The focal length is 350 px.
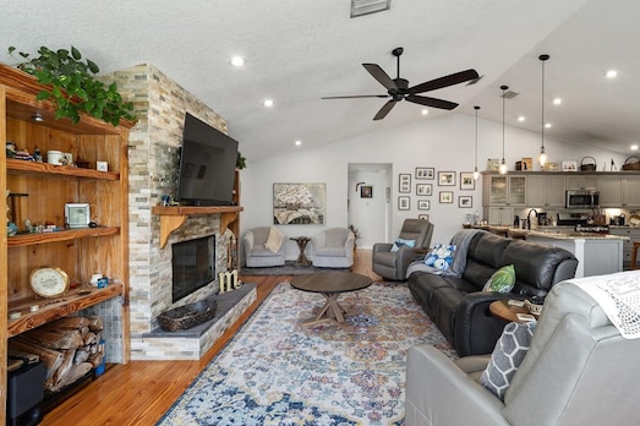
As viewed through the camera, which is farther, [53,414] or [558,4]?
[558,4]

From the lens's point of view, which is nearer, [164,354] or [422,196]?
[164,354]

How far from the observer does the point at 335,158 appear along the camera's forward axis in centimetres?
793

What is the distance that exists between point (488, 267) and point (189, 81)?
3.56m

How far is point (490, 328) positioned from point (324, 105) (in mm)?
3641

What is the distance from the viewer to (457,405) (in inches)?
52.2

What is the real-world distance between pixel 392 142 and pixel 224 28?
5.85 m

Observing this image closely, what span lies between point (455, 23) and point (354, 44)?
0.99 meters

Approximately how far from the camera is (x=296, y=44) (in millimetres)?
2954

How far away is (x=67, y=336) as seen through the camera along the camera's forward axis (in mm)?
2454

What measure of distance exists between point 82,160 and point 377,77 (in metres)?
2.51

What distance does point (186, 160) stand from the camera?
130 inches

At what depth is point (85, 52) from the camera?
8.52ft

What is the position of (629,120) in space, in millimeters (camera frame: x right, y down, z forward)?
(5517, -1646, 5752)

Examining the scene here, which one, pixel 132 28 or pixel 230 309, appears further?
pixel 230 309

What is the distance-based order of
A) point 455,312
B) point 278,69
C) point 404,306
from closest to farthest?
1. point 455,312
2. point 278,69
3. point 404,306

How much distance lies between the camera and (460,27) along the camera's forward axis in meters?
3.27

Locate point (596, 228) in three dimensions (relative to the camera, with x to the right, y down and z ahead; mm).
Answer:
(5802, 320, 6838)

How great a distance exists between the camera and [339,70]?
12.2 ft

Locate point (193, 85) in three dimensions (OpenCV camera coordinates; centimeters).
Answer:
(-122, -126, 349)

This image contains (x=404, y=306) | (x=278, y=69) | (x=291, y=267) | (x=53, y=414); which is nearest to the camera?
(x=53, y=414)

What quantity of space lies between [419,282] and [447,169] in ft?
15.4

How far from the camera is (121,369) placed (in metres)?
2.85
